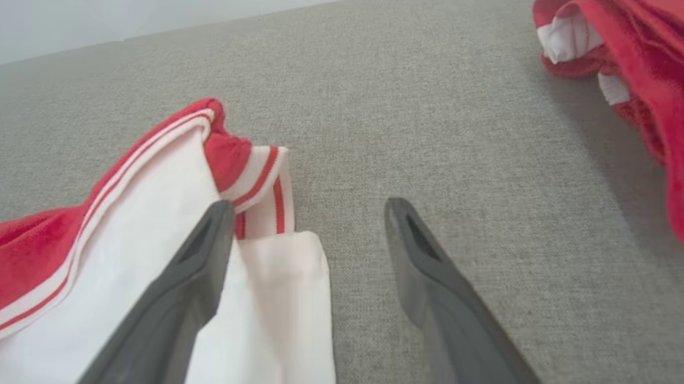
What's the range from the camera to the point at (573, 246) in cm? Tell me briefly.

About 13.6 cm.

Estimate depth: the point at (492, 96). Give it in cm. Tell me briefly.

Close to 18.9 cm.

The point at (78, 162) is how far from the point at (573, 246) in cm? Tell me briefly.

roughly 23.0 cm

